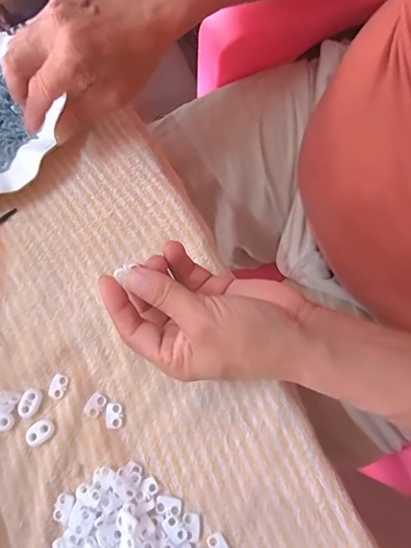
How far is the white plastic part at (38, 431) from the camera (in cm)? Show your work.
Edges: (26, 441), (53, 424)
Real size: about 2.5 cm
Size in the image = sqrt((53 - 26)^2 + (441 - 424)^2) = 32 px
Focal length: about 430 px
Distance = focal length * real size / size in the image = 430 * 2.5 / 32 = 33.6 cm
